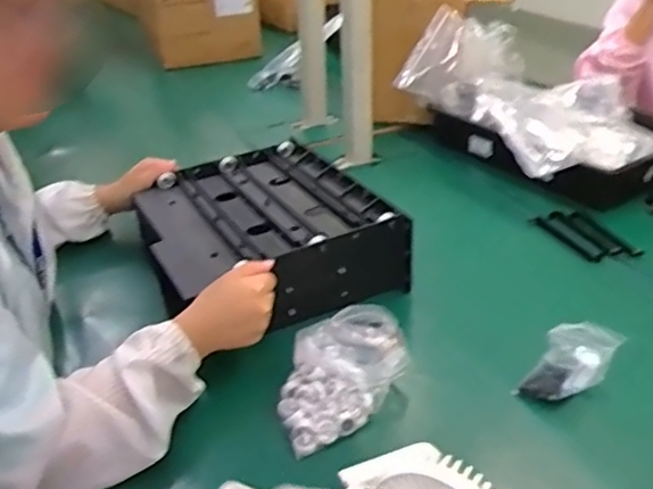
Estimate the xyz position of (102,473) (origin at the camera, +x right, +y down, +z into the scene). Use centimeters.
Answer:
(-21.1, 21.7, 61.1)

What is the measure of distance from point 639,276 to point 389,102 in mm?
726

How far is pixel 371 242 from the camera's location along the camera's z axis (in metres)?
0.853

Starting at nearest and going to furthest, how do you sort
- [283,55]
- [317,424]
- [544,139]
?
1. [317,424]
2. [544,139]
3. [283,55]

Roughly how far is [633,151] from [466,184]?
0.984ft

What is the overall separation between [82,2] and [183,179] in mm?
439

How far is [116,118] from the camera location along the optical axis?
191.1 centimetres

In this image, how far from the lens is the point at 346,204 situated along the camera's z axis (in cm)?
93.6

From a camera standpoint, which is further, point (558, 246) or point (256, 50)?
point (256, 50)

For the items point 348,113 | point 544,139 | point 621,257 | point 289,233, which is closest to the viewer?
point 289,233

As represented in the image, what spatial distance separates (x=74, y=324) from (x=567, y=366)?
25.30 inches

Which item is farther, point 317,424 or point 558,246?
point 558,246

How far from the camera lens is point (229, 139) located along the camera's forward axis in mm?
1850

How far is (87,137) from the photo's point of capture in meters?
1.717

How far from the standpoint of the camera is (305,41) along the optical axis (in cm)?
154.1

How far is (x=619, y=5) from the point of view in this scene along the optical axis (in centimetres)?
157.7

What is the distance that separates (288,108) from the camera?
190.8cm

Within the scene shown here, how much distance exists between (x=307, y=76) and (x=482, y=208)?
652 millimetres

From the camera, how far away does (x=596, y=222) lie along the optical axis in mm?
1081

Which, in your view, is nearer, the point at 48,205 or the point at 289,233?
the point at 289,233

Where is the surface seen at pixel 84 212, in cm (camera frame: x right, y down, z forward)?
(-40.5, -5.4, 108.4)

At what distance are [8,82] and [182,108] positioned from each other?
141.0 cm

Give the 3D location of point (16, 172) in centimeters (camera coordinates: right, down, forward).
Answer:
(-38.0, -8.9, 79.3)
